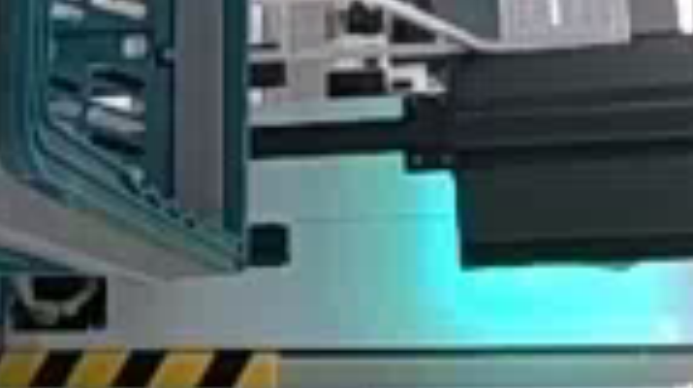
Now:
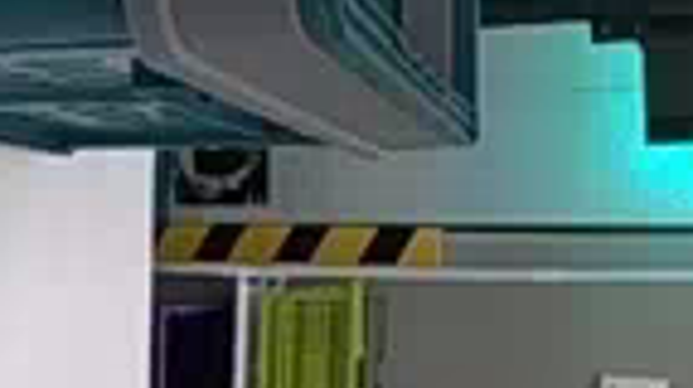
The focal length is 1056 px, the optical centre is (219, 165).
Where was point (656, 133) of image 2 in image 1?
[470, 258]
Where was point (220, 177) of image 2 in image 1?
[57, 303]
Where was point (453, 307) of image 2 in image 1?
out of view
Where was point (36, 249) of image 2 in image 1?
out of view
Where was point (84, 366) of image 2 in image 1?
out of view
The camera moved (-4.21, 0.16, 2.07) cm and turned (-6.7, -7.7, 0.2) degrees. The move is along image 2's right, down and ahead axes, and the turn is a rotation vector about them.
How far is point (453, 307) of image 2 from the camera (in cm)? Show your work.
In image 1: out of view, so can't triangulate
Depth ≈ 220.8 cm
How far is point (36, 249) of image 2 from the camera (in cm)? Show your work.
In image 1: out of view, so can't triangulate
Depth ≈ 61.3 cm
